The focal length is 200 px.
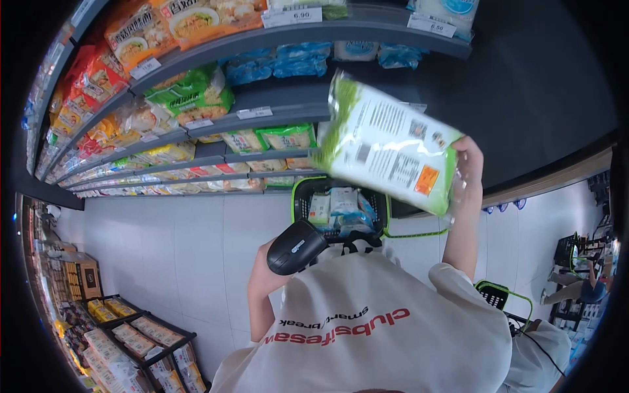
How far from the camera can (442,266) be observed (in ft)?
1.04

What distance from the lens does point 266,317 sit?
0.34 metres

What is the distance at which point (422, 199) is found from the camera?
25.8 cm

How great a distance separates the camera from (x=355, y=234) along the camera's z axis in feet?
3.40

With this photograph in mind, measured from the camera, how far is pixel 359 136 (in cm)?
24.3

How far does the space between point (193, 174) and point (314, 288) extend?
115.2 cm

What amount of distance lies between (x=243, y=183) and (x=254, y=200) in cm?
32.4

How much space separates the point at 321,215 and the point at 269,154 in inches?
20.53

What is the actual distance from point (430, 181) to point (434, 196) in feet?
0.08

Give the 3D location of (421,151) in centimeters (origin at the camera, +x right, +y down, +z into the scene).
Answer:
(12.9, -5.1, 23.0)

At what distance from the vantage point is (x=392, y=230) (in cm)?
151.6

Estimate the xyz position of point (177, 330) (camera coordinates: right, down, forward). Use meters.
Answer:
(-1.591, 1.554, 1.386)

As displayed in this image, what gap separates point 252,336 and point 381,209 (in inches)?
37.34

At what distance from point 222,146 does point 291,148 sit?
0.36m

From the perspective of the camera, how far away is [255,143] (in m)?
0.78

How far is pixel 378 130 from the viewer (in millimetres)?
240

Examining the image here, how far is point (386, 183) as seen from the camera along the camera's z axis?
0.839 ft

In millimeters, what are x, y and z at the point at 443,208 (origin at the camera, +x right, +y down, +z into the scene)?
(185, 25, 261)
